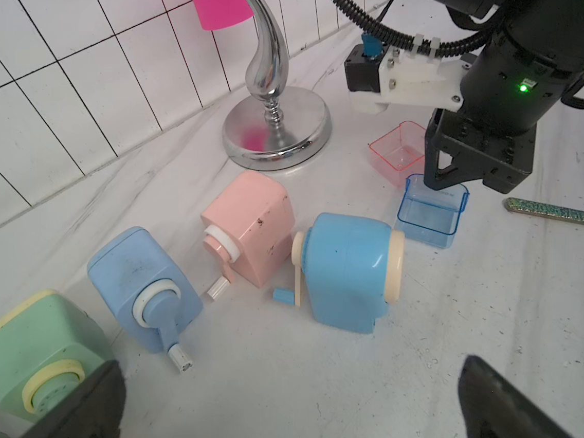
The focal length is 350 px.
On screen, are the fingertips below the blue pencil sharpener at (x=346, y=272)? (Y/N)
Y.

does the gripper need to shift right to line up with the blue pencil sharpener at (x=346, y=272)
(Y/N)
Y.

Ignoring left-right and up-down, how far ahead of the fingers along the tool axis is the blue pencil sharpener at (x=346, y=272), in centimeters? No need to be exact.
Around 11 centimeters to go.

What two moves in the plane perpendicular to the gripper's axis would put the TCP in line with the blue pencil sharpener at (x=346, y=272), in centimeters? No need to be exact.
Move the gripper 5 centimeters to the right and 7 centimeters down.

